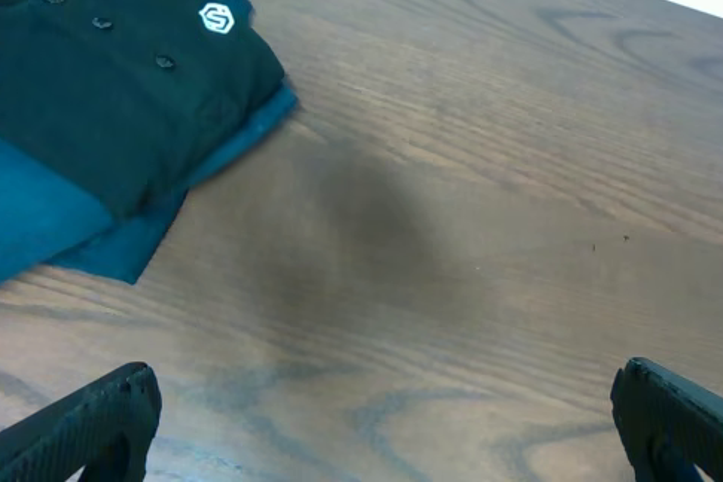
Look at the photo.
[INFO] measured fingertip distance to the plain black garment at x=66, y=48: 31 cm.
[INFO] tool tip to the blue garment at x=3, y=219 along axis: 17 cm.
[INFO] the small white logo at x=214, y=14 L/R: Left.
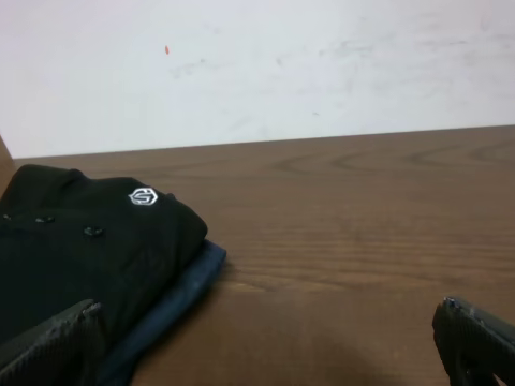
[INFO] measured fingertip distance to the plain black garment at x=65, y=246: 19 cm.
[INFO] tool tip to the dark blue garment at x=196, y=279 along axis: 15 cm.
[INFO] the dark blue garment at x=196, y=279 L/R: Left.
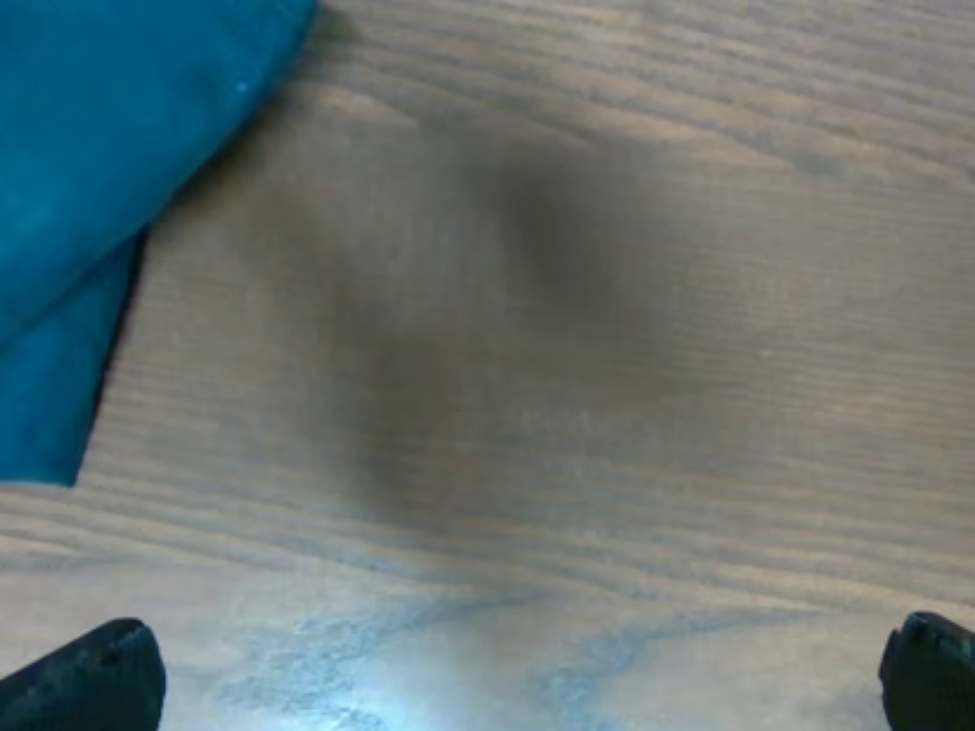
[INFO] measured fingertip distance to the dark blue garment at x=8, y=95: 24 cm.
